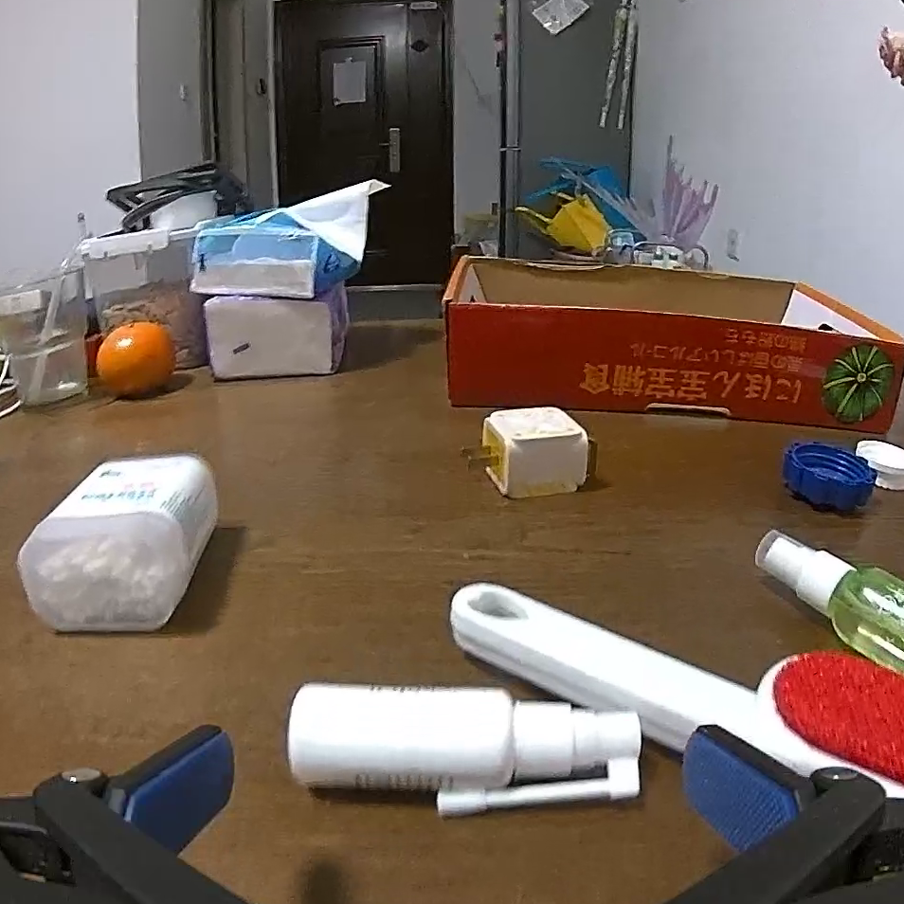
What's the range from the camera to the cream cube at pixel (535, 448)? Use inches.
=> 13.4 in.
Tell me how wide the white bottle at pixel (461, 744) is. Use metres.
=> Probably around 0.035 m.
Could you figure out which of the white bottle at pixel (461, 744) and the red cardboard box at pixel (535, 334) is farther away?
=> the red cardboard box
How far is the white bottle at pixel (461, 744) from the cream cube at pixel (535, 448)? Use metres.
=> Approximately 0.190 m.
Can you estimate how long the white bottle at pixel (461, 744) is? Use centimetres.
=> I'd say 9.6 cm.
